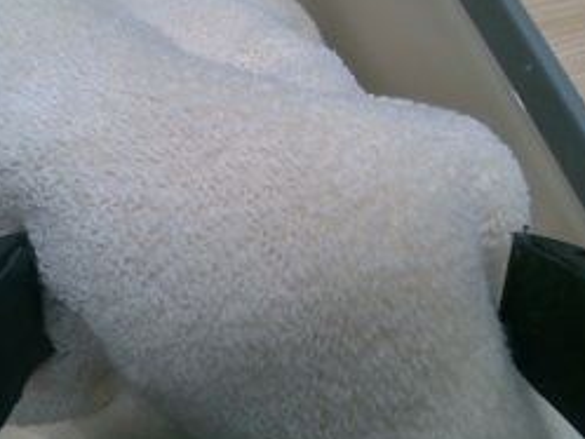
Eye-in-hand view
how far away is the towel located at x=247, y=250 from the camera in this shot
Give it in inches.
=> 2.8 inches.
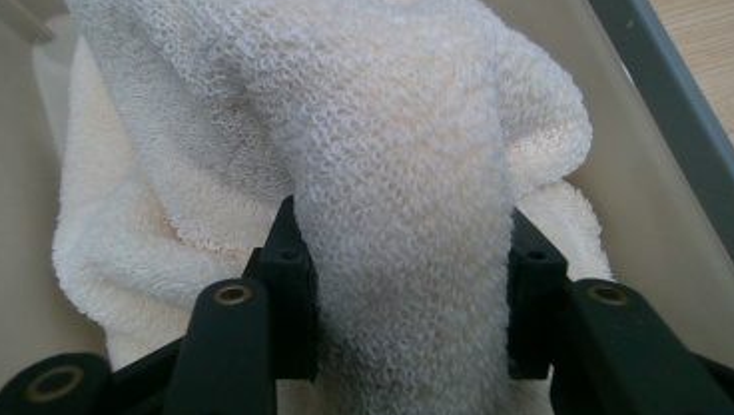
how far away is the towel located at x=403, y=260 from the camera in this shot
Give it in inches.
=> 3.0 inches.
